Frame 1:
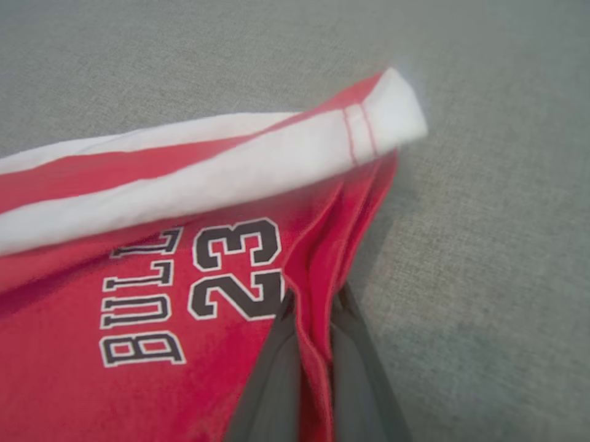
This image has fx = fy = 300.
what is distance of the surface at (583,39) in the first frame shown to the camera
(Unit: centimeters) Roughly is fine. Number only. 12
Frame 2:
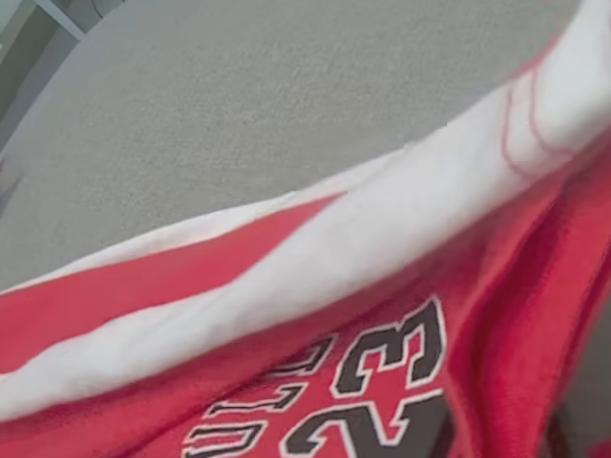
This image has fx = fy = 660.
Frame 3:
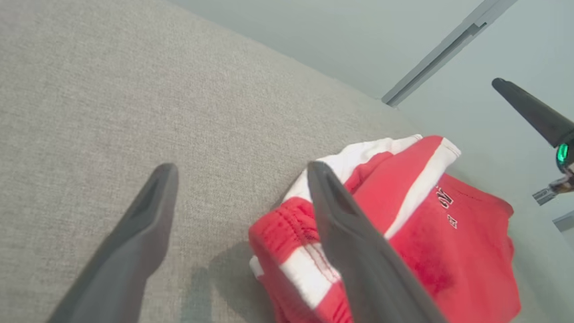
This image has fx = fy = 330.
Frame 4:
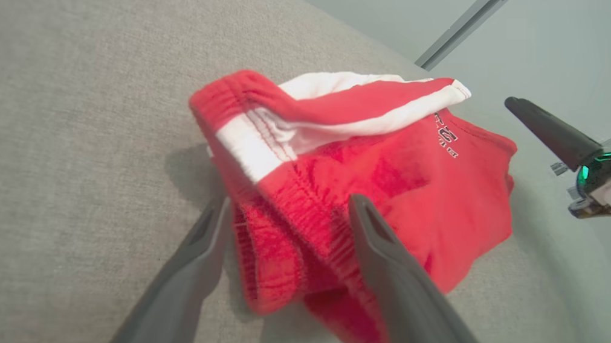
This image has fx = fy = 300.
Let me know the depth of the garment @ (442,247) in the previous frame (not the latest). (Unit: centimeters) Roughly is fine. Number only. 20
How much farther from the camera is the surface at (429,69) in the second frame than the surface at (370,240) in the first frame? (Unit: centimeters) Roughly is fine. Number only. 14
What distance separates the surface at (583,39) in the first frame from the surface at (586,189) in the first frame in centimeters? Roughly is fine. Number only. 8
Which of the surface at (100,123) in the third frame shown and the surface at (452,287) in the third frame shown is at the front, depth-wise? surface at (100,123) in the third frame shown
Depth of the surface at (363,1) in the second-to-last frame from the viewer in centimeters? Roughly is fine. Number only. 66
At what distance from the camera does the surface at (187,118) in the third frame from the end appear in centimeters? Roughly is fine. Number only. 36
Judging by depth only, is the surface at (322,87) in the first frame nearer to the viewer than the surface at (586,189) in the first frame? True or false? False
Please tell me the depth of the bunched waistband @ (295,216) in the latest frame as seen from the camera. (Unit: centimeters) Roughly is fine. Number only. 11
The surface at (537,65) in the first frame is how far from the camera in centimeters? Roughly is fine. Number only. 12
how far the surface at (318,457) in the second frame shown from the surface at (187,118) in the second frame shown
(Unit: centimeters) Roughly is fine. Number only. 27
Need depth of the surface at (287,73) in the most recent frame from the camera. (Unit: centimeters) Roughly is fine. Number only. 21
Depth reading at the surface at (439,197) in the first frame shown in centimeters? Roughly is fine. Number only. 10
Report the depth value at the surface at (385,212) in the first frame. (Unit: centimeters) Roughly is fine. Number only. 10
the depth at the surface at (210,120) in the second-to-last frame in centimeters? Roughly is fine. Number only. 21
